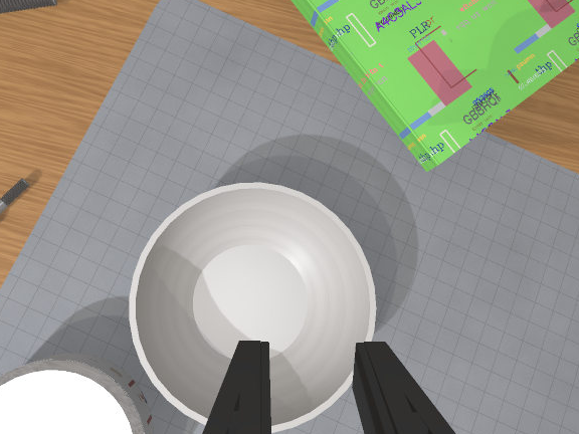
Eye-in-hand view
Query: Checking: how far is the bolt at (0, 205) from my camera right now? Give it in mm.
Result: approximately 244 mm
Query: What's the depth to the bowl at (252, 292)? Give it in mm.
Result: approximately 259 mm
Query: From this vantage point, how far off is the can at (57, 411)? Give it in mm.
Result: approximately 207 mm
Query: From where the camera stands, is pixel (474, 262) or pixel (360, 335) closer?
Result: pixel (360, 335)
